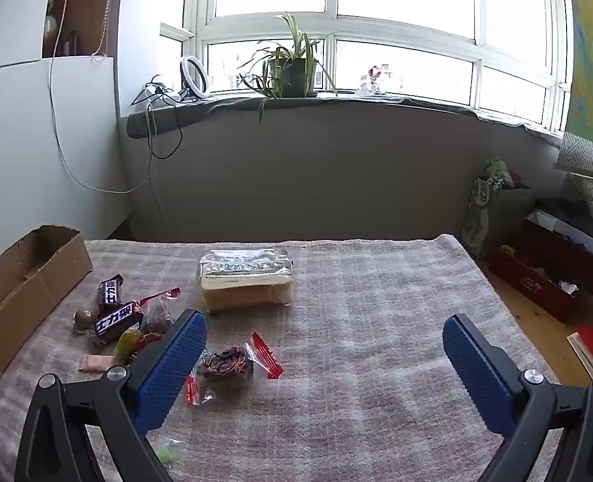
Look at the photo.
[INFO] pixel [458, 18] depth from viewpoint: 1.089 meters
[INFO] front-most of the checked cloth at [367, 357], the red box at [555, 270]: The checked cloth
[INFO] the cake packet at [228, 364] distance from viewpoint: 0.219 meters
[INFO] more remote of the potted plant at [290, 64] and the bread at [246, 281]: The potted plant
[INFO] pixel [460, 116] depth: 0.685 meters
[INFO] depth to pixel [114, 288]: 0.313 meters
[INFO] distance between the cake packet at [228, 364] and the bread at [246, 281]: 0.105 meters
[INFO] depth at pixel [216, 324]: 0.293 meters
